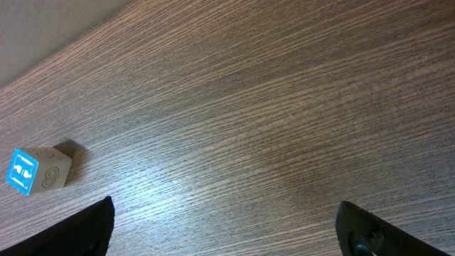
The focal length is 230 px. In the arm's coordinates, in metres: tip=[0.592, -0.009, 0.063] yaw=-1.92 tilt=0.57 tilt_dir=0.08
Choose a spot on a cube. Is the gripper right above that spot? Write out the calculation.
Cube: pixel (40, 166)
Where the gripper would land: (251, 185)
Error right in the image ~ -0.160 m
Error up in the image ~ 0.011 m
Image right, in the arm's axes = (cos(yaw), sin(yaw)) = (cos(-1.92), sin(-1.92)) = (-0.342, -0.940)
Image up, in the arm's axes = (-sin(yaw), cos(yaw)) = (0.940, -0.342)
Move = error right * image right + error up * image up = -0.160 * (-0.342, -0.940) + 0.011 * (0.940, -0.342) = (0.065, 0.147) m
New position = tip + move = (0.592, -0.009) + (0.065, 0.147) = (0.657, 0.138) m
Length of the move = sqrt(0.065**2 + 0.147**2) = 0.161 m
Lined up (within 0.02 m)? 0.161 >= 0.02, so no
